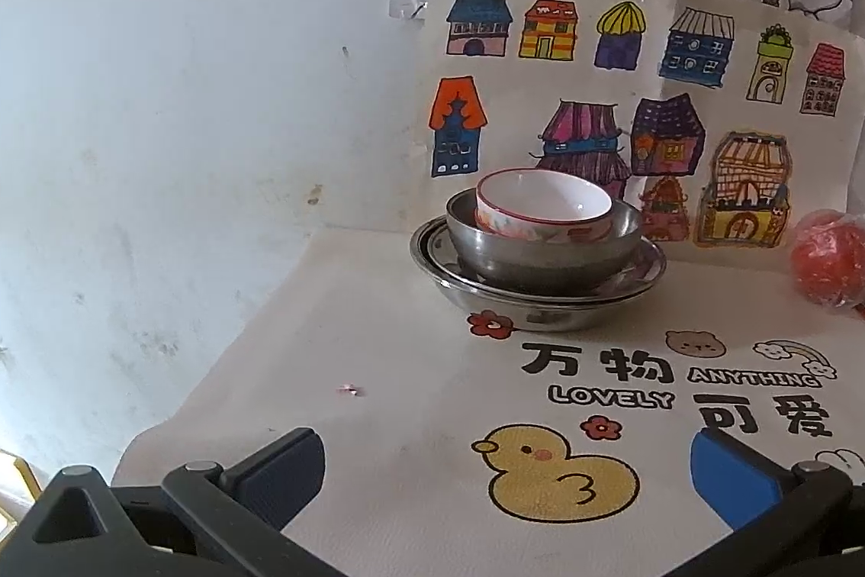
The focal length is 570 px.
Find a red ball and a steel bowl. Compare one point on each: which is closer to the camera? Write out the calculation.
Red ball: at (834, 256), depth ~ 38.5 cm
Steel bowl: at (511, 263), depth ~ 32.3 cm
Comparison: 32.3 < 38.5
Closer to the camera: steel bowl
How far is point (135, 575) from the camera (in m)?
0.06
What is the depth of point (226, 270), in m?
0.49
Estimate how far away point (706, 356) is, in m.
0.33
